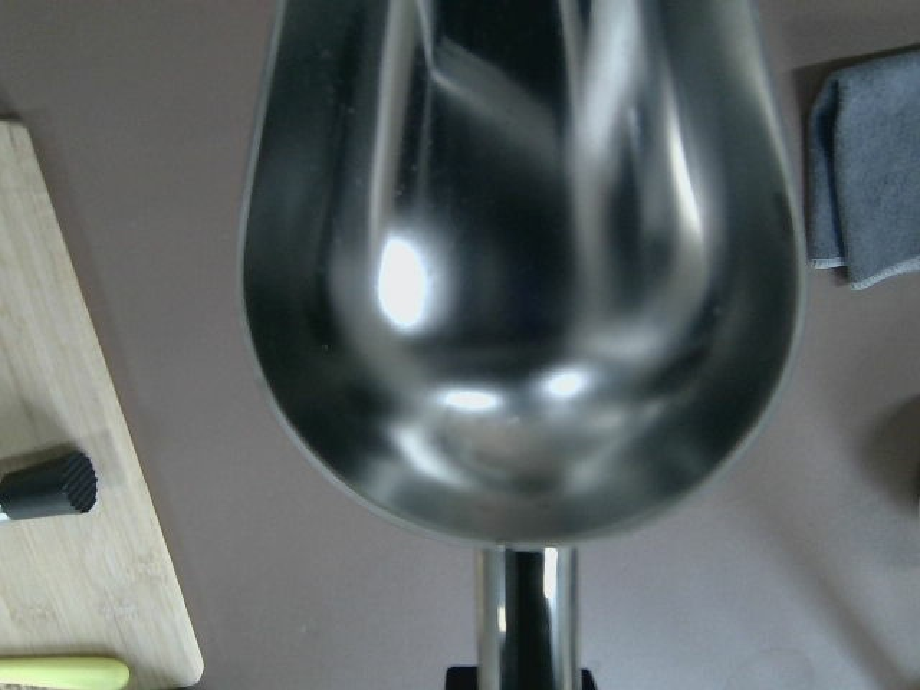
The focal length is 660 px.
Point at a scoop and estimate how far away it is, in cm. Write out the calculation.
Location: (516, 260)
Edge pixels: (253, 345), (791, 345)
Apparent size = 791 - 253 = 538 px
Real size: about 11.1 cm
Distance from the camera = focal length * real size / apparent size = 660 * 11.1 / 538 = 13.6 cm
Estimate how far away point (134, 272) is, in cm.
34.7
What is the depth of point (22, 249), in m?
0.322
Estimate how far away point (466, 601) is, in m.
0.425
